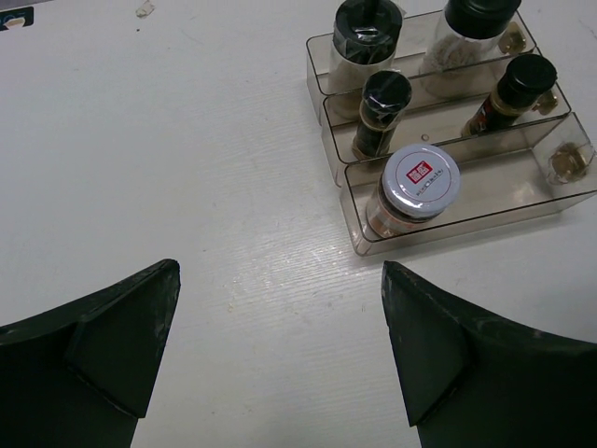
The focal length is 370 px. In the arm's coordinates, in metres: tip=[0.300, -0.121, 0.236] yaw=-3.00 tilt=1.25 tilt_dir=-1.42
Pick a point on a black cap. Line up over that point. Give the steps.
Black cap: at (367, 25)
Going straight down, the gripper lands at: (289, 325)
Gap right in the image ≈ 0.070 m
Gap up in the image ≈ 0.249 m
Image right, in the arm's axes = (cos(yaw), sin(yaw)) = (cos(-3.00), sin(-3.00)) = (-0.990, -0.141)
Image up, in the arm's axes = (-sin(yaw), cos(yaw)) = (0.141, -0.990)
Move = gap right * image right + gap up * image up = 0.070 * (-0.990, -0.141) + 0.249 * (0.141, -0.990) = (-0.034, -0.256) m
New position = tip + move = (0.300, -0.121) + (-0.034, -0.256) = (0.266, -0.377) m
Length of the move = sqrt((-0.034)^2 + (-0.256)^2) = 0.258 m
Lined up before moving (within 0.02 m)? 0.258 >= 0.02, so no
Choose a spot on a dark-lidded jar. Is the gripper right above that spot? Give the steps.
Dark-lidded jar: at (386, 91)
Going straight down, the gripper lands at: (289, 325)
Gap right in the image ≈ 0.083 m
Gap up in the image ≈ 0.183 m
Image right, in the arm's axes = (cos(yaw), sin(yaw)) = (cos(-3.00), sin(-3.00)) = (-0.990, -0.141)
Image up, in the arm's axes = (-sin(yaw), cos(yaw)) = (0.141, -0.990)
Move = gap right * image right + gap up * image up = 0.083 * (-0.990, -0.141) + 0.183 * (0.141, -0.990) = (-0.056, -0.193) m
New position = tip + move = (0.300, -0.121) + (-0.056, -0.193) = (0.244, -0.314) m
Length of the move = sqrt((-0.056)^2 + (-0.193)^2) = 0.201 m
Lined up (within 0.02 m)? 0.201 >= 0.02, so no
